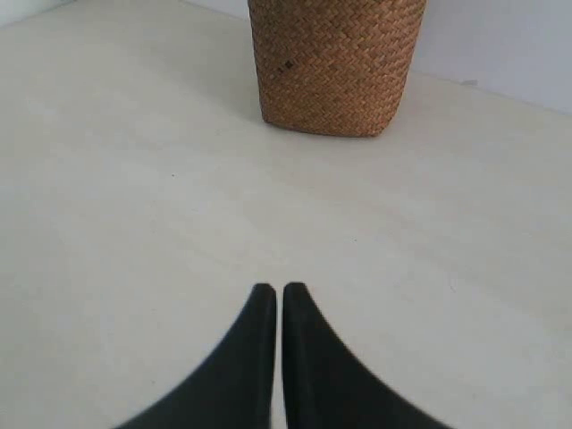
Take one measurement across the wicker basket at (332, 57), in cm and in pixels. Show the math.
Real size: about 18.5 cm
Opposite edges: (256, 67), (407, 67)
Size in pixels = 407 - 256 = 151 px
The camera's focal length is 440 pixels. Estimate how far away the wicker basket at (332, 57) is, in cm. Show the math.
Distance = focal length * real size / size in pixels = 440 * 18.5 / 151 = 53.9 cm
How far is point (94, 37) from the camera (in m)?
0.847
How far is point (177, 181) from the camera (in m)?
0.534
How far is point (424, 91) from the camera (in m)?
0.654
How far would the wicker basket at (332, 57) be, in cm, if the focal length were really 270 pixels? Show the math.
Distance = focal length * real size / size in pixels = 270 * 18.5 / 151 = 33.1 cm
